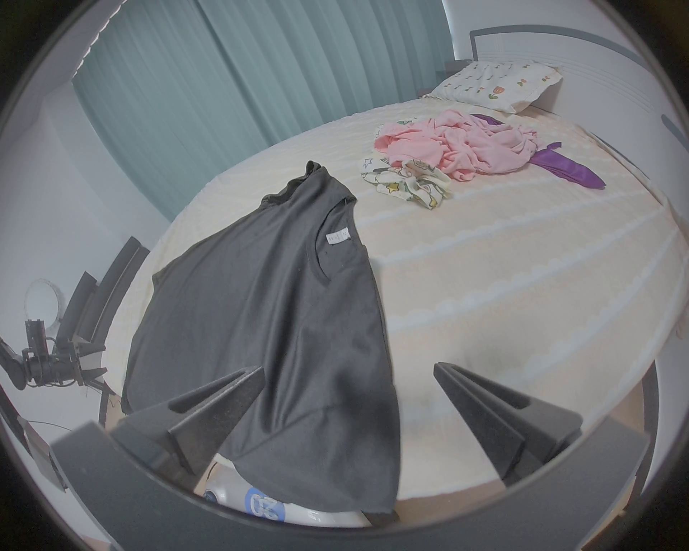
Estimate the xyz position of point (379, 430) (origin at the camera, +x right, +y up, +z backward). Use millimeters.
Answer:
(26, -115, -113)

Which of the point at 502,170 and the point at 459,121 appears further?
the point at 459,121

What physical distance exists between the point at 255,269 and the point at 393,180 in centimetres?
25.7

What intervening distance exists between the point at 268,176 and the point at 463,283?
0.64 m

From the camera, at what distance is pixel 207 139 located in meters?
1.18

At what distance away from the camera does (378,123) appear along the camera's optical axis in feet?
1.97

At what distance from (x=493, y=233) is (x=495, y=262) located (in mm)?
46

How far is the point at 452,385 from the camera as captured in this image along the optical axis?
0.07m

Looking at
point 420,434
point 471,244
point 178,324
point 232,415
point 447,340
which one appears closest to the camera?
point 232,415

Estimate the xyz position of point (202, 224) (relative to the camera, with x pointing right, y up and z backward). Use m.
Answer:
(-0.488, 0.177, -0.534)

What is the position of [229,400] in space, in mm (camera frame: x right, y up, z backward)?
(-45, -49, -58)

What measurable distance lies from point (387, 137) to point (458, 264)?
28.9 cm

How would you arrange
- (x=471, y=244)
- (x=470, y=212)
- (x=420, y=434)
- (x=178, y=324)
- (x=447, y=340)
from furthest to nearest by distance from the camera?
(x=178, y=324), (x=470, y=212), (x=471, y=244), (x=447, y=340), (x=420, y=434)

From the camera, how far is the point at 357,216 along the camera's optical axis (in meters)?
0.27

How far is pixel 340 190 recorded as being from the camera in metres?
0.31

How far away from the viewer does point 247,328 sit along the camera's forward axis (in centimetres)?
20.9

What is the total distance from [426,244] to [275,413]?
0.781 feet

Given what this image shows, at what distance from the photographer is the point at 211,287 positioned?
28.8cm

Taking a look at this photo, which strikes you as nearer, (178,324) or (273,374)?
(273,374)

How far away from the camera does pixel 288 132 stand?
4.083ft

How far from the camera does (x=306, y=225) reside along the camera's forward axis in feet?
0.96

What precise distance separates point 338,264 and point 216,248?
1.034 ft

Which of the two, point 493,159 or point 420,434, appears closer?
point 420,434
